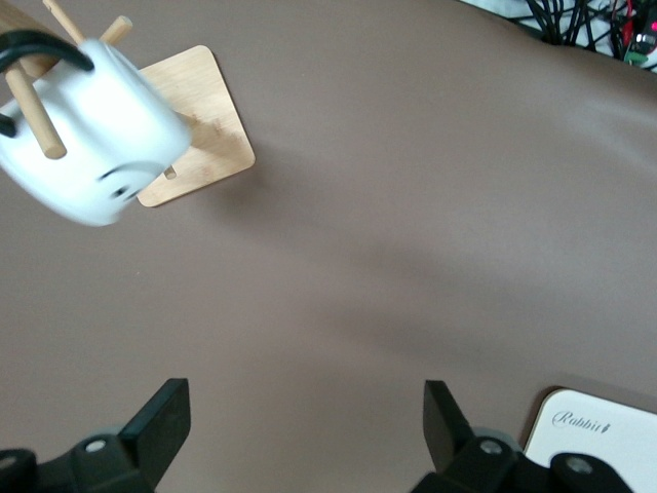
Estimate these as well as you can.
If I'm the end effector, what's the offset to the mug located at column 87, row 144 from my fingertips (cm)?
Shift 13.3 cm to the left, 11.9 cm up and 7.8 cm forward.
